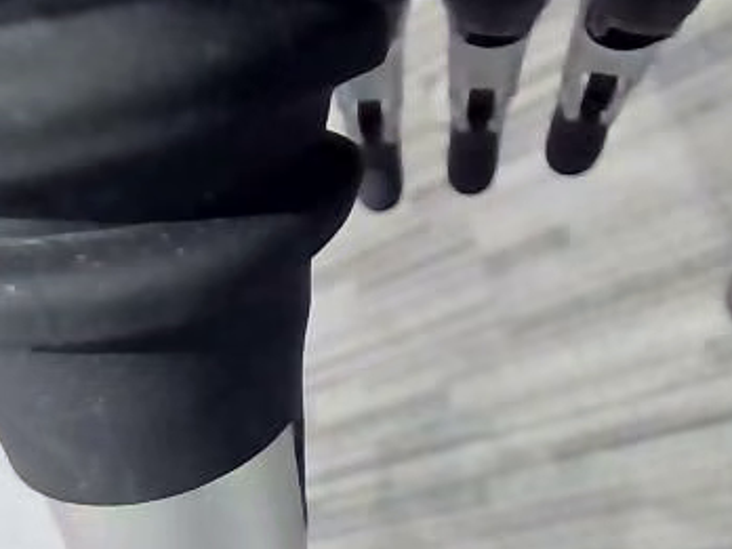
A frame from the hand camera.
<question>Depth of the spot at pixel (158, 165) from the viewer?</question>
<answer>5.1 centimeters</answer>
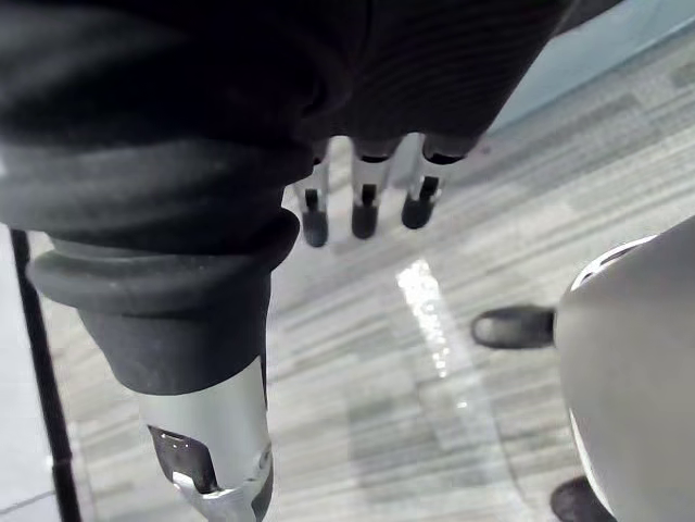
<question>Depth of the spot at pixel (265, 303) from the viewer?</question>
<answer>7.2 centimeters</answer>
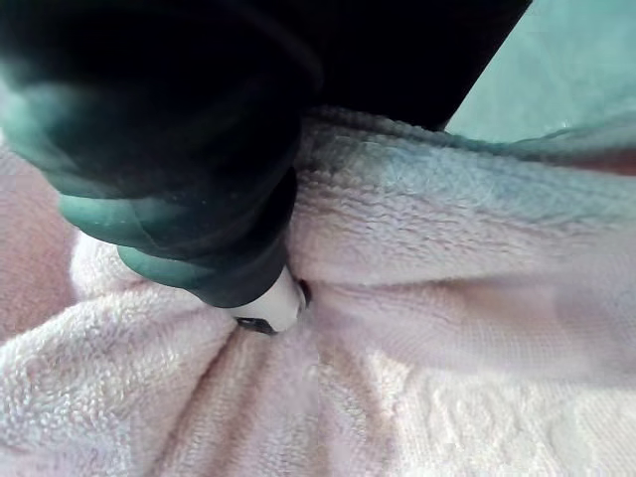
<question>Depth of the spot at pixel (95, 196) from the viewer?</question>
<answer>5.5 centimeters</answer>
